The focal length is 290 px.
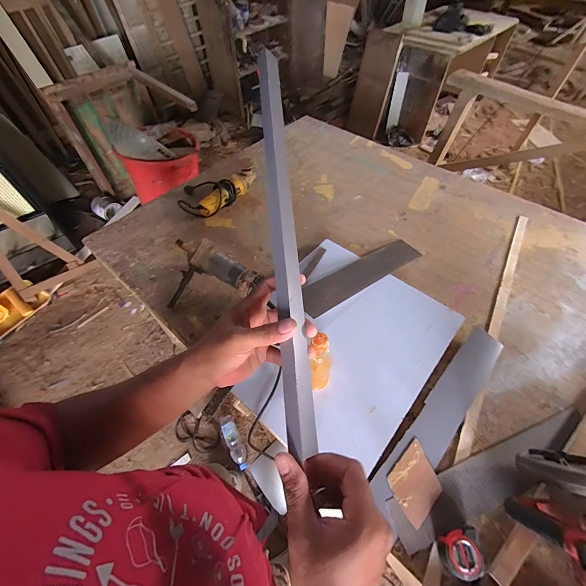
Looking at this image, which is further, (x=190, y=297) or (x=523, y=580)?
(x=190, y=297)

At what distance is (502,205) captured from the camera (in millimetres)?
1060

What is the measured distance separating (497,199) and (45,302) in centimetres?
239.9

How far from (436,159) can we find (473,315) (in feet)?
5.85

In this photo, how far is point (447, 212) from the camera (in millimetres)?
1058

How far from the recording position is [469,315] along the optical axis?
0.81m

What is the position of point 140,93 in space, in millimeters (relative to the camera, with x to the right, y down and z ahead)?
(-1029, -1351, 1969)

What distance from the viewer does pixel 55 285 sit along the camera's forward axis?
1811 millimetres

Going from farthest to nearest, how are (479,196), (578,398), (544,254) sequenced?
(479,196), (544,254), (578,398)

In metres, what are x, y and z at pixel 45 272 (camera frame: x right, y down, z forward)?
(-1.657, -0.140, 1.952)

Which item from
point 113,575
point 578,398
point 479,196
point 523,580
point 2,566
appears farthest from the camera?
point 479,196

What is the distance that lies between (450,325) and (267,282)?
0.61m

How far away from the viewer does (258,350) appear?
1.190 feet

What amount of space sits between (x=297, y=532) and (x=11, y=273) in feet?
7.80

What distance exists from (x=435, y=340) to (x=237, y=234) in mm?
703

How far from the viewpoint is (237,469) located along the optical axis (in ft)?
4.27

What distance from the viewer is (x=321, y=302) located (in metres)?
0.79

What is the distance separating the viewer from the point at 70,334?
1.69 metres

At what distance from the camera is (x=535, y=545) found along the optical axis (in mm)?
520

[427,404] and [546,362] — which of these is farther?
[546,362]

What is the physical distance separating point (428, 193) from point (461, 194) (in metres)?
0.12

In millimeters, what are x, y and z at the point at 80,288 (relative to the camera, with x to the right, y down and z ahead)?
(-1371, -26, 1884)
